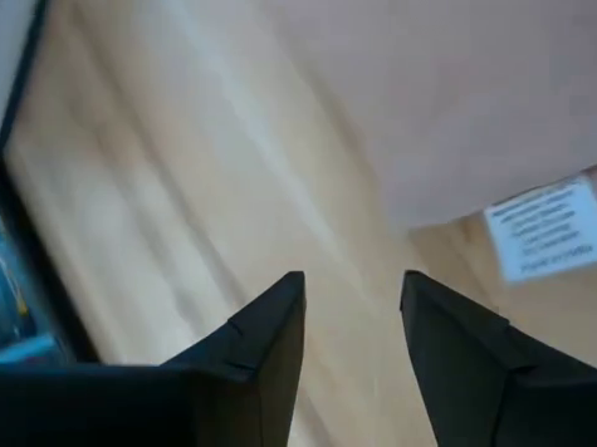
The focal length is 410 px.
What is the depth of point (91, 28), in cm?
25.8
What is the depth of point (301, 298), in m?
0.09
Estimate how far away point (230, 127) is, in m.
0.20
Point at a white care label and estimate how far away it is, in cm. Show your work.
Pixel: (549, 226)
Edges: (539, 189), (564, 269)
Size in pixels = √((564 − 539)² + (269 − 189)²) = 84 px
Real size ≈ 2.7 cm
Depth = focal length × real size / size in pixels = 410 × 2.7 / 84 = 13.2 cm
